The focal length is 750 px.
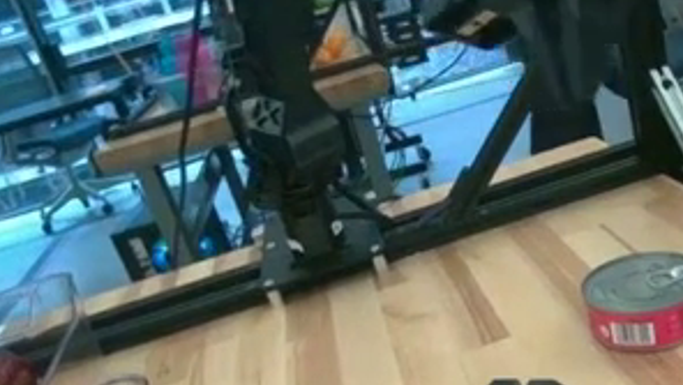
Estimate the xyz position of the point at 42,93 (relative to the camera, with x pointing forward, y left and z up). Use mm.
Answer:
(4400, 1575, 513)

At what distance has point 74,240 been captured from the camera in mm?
4252

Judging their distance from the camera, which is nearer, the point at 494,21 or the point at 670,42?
the point at 494,21

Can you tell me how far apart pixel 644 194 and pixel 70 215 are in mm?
4175

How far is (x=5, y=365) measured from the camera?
63.9 cm

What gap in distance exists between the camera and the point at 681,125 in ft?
2.23

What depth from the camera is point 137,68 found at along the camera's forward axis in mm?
4275

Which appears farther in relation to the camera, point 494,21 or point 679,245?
point 679,245

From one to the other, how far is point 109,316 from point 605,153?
0.54m

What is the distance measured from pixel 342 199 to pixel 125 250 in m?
2.03

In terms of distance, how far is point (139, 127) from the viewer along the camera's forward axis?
2.19 m

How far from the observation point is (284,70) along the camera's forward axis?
674 mm

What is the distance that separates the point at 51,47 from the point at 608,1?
4378mm

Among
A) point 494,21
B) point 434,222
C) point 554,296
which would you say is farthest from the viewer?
point 434,222

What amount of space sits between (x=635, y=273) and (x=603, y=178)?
0.26m

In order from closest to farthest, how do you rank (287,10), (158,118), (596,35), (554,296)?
(596,35), (554,296), (287,10), (158,118)

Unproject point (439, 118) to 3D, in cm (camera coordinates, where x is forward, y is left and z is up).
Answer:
(376.7, -49.8, 36.4)

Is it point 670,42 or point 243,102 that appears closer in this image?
point 243,102

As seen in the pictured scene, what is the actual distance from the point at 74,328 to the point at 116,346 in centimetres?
16.1

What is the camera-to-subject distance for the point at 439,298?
63.7cm

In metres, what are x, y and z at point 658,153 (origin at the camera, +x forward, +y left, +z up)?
(0.727, -0.321, 0.042)

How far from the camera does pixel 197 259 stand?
2145 mm

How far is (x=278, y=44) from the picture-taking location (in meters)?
0.67
